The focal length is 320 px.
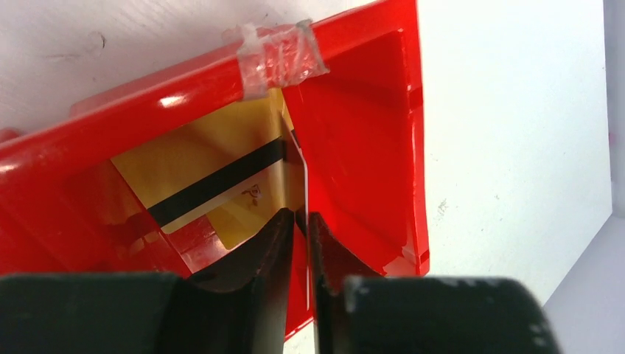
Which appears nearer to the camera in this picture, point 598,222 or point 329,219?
point 329,219

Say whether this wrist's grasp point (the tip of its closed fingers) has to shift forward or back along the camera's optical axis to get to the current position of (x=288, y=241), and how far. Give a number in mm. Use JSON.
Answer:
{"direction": "back", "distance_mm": 26}

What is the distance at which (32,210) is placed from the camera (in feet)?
0.21

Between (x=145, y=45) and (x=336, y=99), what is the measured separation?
0.08 meters

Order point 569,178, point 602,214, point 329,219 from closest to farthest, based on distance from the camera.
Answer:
point 329,219 < point 569,178 < point 602,214

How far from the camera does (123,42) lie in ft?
0.42

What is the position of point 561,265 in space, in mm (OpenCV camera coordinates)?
(518, 173, 649)

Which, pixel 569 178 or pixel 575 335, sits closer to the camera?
pixel 569 178

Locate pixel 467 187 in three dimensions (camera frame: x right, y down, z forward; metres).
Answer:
(0.157, 0.007, 0.317)

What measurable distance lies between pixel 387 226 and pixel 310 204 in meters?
0.06

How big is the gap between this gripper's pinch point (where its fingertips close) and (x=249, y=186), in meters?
0.04

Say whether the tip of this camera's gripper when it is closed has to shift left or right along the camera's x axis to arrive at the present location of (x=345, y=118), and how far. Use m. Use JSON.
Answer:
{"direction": "right", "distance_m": 0.021}

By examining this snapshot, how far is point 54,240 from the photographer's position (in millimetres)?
69

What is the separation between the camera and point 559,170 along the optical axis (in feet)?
1.41

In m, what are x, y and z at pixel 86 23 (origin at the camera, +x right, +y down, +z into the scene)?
(-0.085, -0.059, 0.119)

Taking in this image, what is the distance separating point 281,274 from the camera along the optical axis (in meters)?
0.10

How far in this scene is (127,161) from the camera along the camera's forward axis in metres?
0.14

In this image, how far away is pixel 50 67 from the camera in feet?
0.39

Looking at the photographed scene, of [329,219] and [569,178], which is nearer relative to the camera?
[329,219]

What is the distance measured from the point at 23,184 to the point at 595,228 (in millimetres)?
902

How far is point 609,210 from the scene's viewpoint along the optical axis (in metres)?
0.67

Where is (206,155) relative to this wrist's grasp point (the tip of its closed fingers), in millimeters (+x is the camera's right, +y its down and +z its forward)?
(-46, -30, 8)

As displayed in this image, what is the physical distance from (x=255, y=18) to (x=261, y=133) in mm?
55

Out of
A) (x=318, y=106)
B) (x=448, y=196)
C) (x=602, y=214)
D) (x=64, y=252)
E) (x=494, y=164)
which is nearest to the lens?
(x=64, y=252)

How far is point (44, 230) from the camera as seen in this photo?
67 mm

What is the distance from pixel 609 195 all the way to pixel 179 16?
82.7 cm
